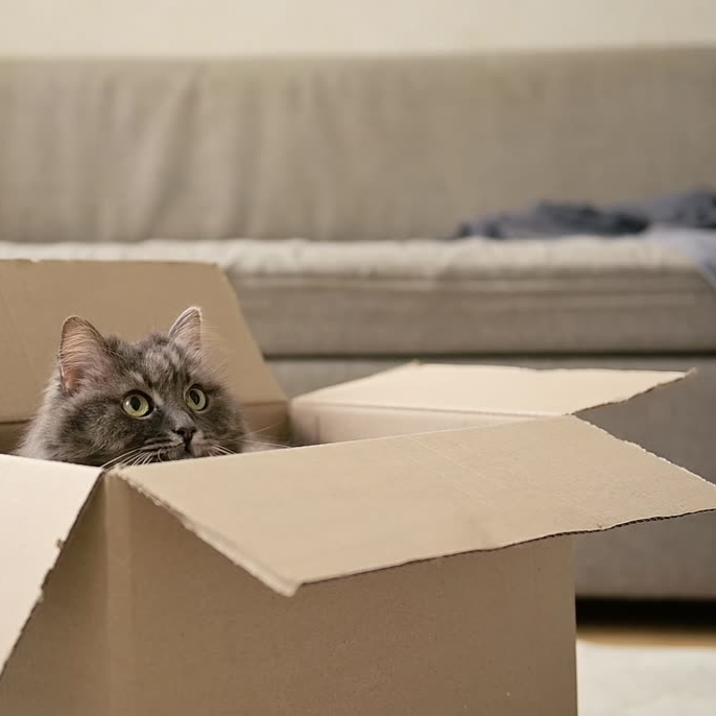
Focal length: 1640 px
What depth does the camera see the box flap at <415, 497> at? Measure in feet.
3.0

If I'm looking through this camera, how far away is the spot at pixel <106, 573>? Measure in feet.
3.0

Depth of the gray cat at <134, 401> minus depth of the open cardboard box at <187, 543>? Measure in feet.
0.9

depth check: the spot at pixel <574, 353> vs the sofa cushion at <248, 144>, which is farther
sofa cushion at <248, 144>

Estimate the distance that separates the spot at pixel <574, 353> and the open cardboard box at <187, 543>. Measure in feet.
3.2

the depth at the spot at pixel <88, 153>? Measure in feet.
8.4

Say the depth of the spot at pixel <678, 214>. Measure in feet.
7.4

